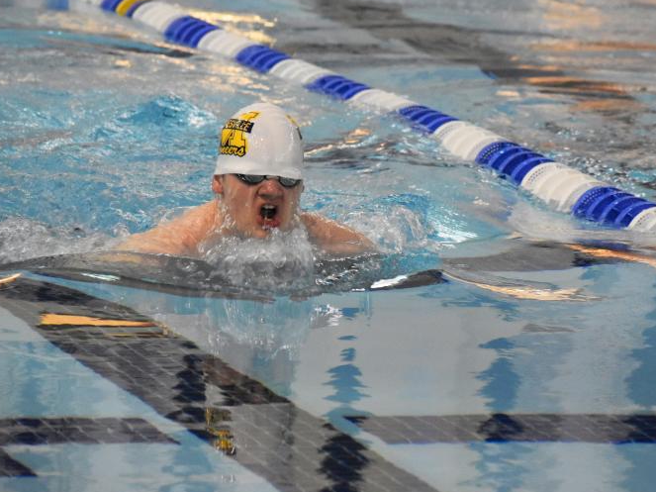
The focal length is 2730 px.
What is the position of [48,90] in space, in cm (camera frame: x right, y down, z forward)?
(-117, -65, 1145)

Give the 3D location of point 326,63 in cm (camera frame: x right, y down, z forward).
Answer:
(-1, -90, 1352)

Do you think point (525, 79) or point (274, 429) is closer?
point (274, 429)

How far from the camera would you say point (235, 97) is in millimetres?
11994

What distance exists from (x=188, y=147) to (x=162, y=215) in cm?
152

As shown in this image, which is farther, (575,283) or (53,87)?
(53,87)

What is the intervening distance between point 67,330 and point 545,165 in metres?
4.03

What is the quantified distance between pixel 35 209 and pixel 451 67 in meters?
4.93

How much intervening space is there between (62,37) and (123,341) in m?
7.69

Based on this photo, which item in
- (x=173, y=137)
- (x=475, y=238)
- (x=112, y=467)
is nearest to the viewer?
(x=112, y=467)

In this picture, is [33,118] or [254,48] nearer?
[33,118]

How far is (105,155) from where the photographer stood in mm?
10076

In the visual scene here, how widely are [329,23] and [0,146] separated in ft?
18.0

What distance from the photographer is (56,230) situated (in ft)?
27.0

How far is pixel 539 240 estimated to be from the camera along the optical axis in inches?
339

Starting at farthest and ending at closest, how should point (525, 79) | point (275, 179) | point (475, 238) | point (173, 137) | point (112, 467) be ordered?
point (525, 79) → point (173, 137) → point (475, 238) → point (275, 179) → point (112, 467)

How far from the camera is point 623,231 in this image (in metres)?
8.90

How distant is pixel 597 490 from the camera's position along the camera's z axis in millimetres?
4951

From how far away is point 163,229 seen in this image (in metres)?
7.61

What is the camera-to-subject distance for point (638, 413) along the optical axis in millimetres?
5645

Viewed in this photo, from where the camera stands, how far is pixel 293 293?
708 centimetres

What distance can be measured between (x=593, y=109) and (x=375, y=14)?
3.96m

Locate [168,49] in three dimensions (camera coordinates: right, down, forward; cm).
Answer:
(-80, -99, 1375)
